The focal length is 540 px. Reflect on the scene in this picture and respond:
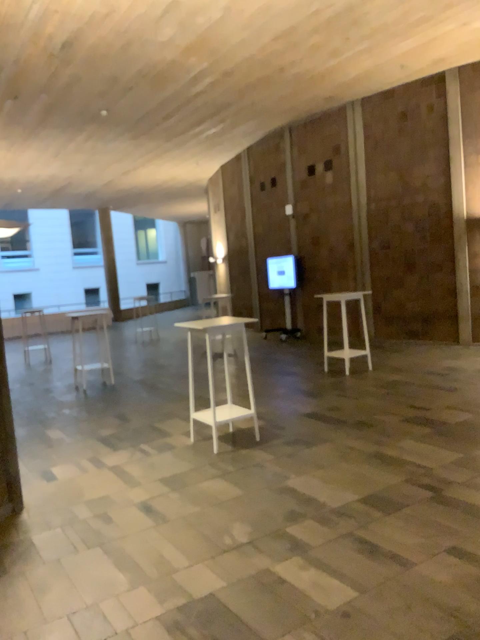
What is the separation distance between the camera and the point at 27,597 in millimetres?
2840

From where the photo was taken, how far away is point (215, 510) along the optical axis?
3.66 m

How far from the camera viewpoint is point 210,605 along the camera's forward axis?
263 cm

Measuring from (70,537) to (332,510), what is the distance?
171cm

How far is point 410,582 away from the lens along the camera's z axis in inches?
105

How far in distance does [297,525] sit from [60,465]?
2.44m

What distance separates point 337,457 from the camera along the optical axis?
4449 millimetres

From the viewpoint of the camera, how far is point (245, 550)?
3.12 metres

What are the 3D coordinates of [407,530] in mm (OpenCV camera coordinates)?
(998, 1284, 3186)

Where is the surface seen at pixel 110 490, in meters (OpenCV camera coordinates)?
(-1.00, 1.37, 4.17)

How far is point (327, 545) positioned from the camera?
3.09 meters

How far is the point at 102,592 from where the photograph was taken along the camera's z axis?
2828mm

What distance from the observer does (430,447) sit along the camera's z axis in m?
4.52

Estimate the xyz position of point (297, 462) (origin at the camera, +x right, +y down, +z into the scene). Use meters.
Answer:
(0.48, 1.22, 4.41)
